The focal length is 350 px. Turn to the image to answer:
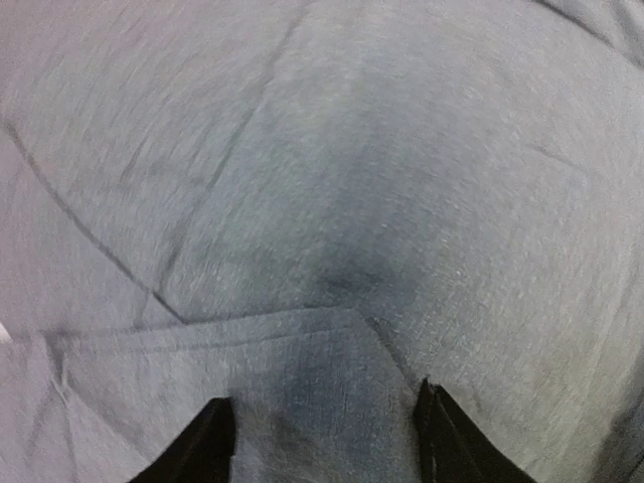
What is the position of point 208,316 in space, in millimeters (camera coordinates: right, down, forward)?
(-37, 27, 115)

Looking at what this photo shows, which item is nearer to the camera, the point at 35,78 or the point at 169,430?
the point at 169,430

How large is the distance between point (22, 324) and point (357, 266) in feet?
0.550

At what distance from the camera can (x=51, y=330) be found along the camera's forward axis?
0.415ft

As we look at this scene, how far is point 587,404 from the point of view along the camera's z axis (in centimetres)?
9.7

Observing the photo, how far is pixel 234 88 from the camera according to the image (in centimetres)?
12.6

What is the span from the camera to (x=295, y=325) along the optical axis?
0.362 ft

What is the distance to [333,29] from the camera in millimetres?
125

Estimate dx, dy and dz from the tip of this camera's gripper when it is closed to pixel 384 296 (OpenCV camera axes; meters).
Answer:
(0.022, -0.033, 0.016)

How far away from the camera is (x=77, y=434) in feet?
0.397

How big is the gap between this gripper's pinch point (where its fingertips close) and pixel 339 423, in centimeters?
1.9

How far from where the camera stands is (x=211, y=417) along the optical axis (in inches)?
3.14

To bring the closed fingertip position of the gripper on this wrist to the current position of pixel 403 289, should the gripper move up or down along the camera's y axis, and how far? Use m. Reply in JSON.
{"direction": "up", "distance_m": 0.035}

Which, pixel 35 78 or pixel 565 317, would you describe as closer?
pixel 565 317

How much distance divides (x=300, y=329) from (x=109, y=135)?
0.381ft

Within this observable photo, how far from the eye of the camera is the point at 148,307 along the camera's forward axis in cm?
11.9

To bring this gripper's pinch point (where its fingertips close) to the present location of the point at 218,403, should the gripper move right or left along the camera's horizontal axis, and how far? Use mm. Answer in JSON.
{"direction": "left", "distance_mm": 28}

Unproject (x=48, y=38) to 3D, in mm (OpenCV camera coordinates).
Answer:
(-163, -123, 144)

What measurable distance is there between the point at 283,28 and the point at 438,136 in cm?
7.8

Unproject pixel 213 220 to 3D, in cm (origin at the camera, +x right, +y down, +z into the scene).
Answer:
(-3.5, -0.6, 11.9)

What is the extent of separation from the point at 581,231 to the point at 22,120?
0.279 metres

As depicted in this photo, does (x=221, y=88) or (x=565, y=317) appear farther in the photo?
(x=221, y=88)

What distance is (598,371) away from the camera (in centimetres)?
9.9

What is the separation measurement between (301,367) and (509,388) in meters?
0.074

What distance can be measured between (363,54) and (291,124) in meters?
0.041
